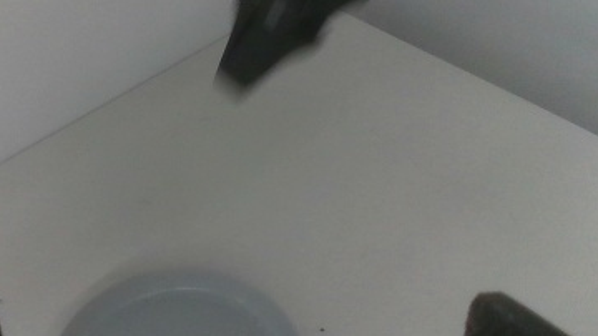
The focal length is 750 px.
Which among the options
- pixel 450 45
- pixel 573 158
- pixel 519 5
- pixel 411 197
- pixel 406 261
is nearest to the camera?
pixel 406 261

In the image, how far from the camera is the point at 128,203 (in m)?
0.698

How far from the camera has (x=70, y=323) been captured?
1.944 feet

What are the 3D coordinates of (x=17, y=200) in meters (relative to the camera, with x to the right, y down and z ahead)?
(-0.269, 0.031, 0.696)

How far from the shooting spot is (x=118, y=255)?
2.148ft

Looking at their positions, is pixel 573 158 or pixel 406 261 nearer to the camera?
pixel 406 261

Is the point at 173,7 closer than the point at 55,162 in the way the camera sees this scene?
No

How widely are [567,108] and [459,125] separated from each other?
227mm

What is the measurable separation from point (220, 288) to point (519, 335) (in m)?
0.536

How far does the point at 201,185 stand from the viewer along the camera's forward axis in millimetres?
716

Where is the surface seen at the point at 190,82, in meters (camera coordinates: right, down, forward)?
(-0.120, -0.095, 0.828)

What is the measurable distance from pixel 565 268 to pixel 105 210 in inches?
15.94

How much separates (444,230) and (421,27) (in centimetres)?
41.4

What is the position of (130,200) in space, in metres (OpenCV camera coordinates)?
(-0.159, 0.031, 0.702)

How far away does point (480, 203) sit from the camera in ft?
2.298

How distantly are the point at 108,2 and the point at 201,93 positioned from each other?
14.8cm

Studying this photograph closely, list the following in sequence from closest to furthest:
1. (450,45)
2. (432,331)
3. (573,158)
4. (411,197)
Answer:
(432,331) < (411,197) < (573,158) < (450,45)

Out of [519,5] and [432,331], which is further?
[519,5]

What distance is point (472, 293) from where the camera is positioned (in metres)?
0.634

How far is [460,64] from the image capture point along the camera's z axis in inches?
39.42

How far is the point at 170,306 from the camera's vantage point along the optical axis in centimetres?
61.5

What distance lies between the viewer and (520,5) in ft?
2.959
